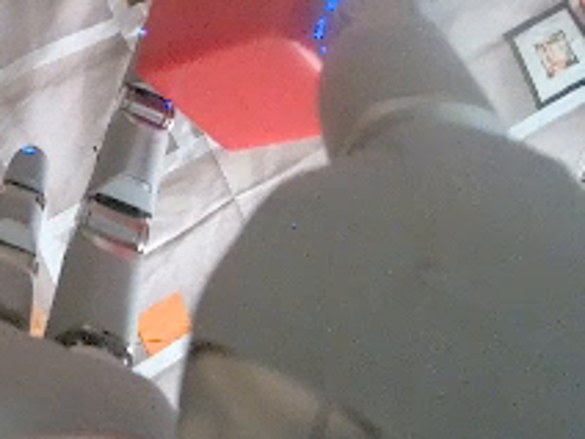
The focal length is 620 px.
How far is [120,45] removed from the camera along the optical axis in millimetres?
621

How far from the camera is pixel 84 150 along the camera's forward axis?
593 mm

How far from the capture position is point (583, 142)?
2.886 ft

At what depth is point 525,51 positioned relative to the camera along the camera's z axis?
0.855 meters
